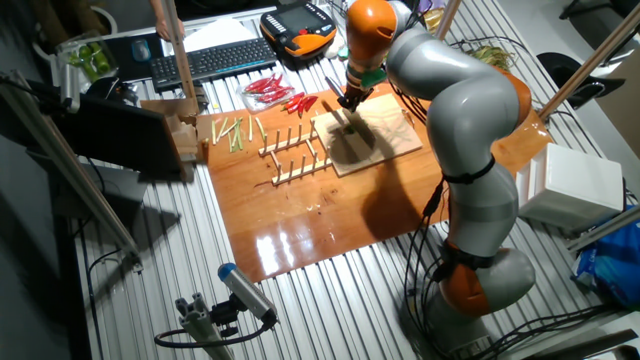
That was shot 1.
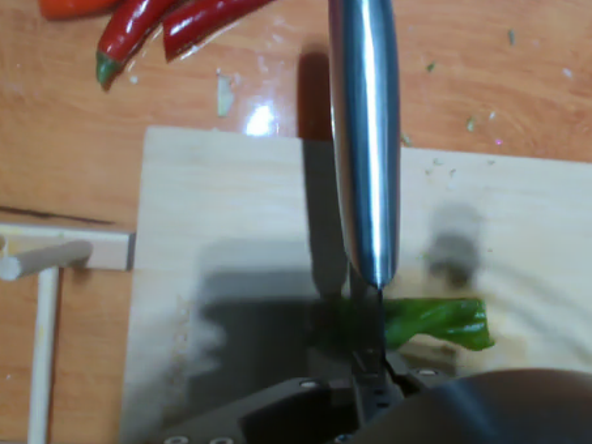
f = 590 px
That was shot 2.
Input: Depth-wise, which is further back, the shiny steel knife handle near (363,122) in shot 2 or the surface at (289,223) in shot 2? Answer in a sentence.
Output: Given the shiny steel knife handle near (363,122) in shot 2 and the surface at (289,223) in shot 2, the farther one from the lens is the surface at (289,223) in shot 2.
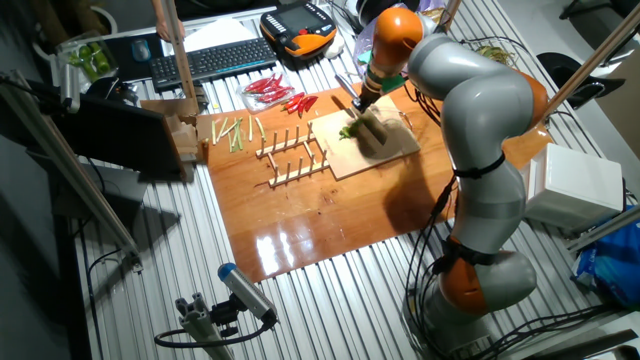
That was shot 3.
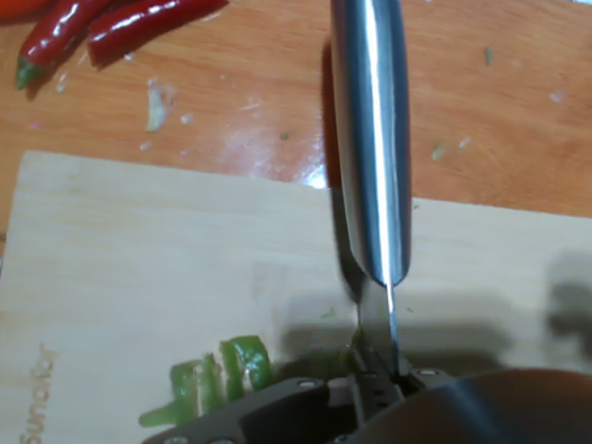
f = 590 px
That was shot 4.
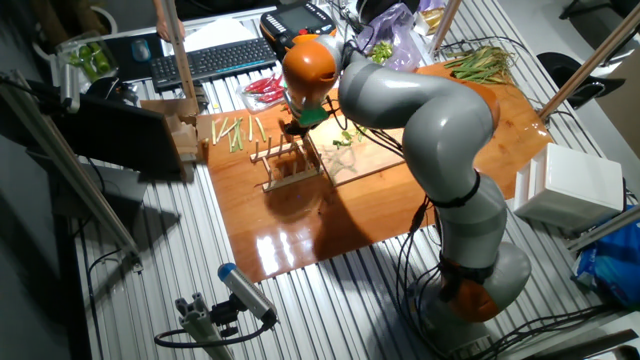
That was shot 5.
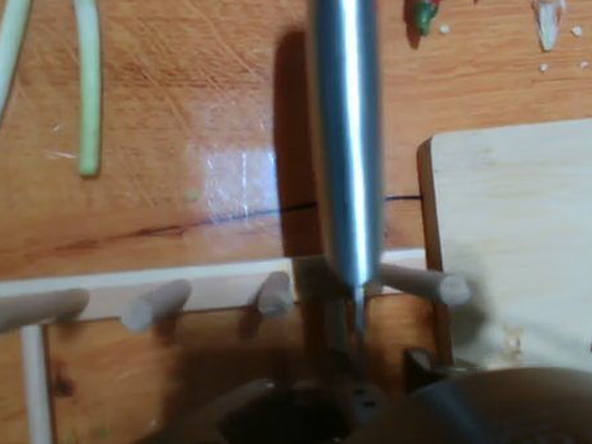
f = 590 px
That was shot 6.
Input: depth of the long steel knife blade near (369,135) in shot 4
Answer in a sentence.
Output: The estimated depth of the long steel knife blade near (369,135) in shot 4 from the camera is 17.8 centimeters.
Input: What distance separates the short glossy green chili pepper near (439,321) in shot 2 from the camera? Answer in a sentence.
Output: The short glossy green chili pepper near (439,321) in shot 2 lies at roughly 29.4 centimeters from the camera.
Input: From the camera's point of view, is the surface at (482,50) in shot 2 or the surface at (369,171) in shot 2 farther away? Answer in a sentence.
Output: Measured from the camera, the farther of the surface at (369,171) in shot 2 and the surface at (482,50) in shot 2 is the surface at (482,50) in shot 2.
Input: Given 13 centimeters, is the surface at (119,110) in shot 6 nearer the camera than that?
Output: No
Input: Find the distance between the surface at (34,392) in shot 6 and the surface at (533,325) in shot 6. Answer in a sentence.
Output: The 3D distance between the surface at (34,392) in shot 6 and the surface at (533,325) in shot 6 comes to 21.6 centimeters.
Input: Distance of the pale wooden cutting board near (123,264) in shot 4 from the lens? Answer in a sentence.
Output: From the lens, the pale wooden cutting board near (123,264) in shot 4 is about 25.8 centimeters away.
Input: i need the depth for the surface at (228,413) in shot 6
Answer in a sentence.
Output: The surface at (228,413) in shot 6 appears at a camera distance of 12.0 centimeters.
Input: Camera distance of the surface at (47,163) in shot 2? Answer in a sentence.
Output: In camera coordinates, the surface at (47,163) in shot 2 has a depth of 30.8 centimeters.
